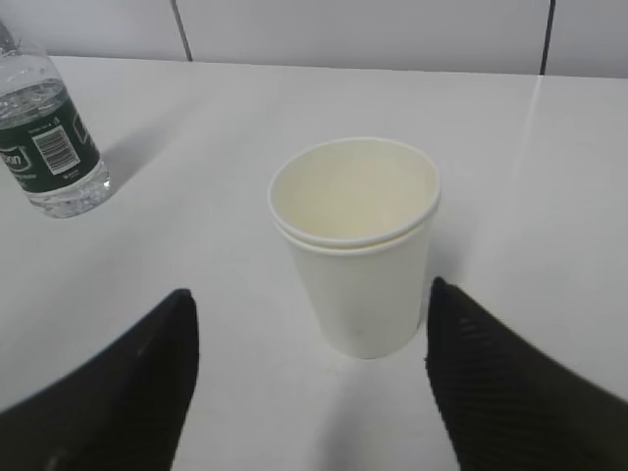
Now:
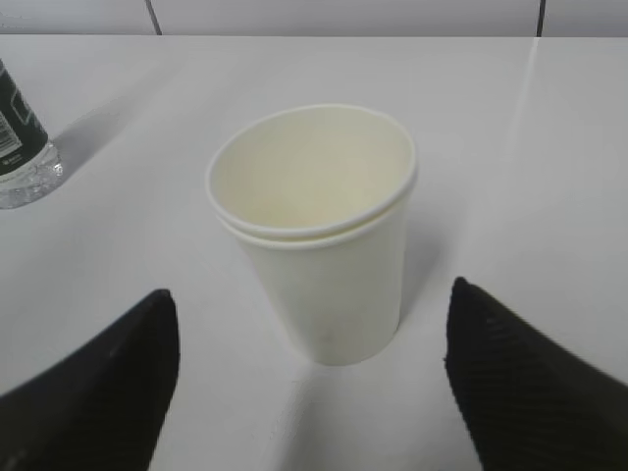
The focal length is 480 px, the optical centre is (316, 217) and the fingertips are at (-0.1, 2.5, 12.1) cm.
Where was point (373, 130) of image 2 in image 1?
[404, 160]
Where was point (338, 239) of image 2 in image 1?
[373, 250]
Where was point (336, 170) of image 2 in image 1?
[369, 192]
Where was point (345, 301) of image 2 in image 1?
[377, 301]
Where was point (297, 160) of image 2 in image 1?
[337, 182]
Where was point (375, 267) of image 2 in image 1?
[403, 272]
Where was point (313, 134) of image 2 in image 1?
[352, 161]
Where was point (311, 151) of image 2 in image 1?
[350, 175]
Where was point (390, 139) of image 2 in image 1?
[419, 168]
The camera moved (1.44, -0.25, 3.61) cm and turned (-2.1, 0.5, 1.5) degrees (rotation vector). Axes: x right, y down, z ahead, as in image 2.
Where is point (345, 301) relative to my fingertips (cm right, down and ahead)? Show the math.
In image 1: (377, 301)
Lens distortion: small
Without the rotation = (377, 301) rotated by (2.1, -0.5, -1.5) degrees = (374, 281)
Parallax in x = 374 - 345 = 29 px
Pixels from centre = 374 - 316 = 58 px
Depth = (focal length * move right - pixels from centre * move ahead) / parallax = (480 * 1.44 - 58 * 3.61) / 29 = (691.2 - 209.38) / 29 = 481.82 / 29 = 16.6 cm
Right of the camera = (x - centre x) * depth / focal length = (345 - 316) * 16.6 / 480 = 1.0 cm
Down from the camera = (y - centre y) * depth / focal length = (301 - 217) * 16.6 / 480 = 2.9 cm
Offset = (right, down, depth) - fingertips = (1.0, 2.9, 16.6) - (-0.1, 2.5, 12.1) = (1.1, 0.4, 4.5) cm
If I closed now, would that point be between the fingertips? no
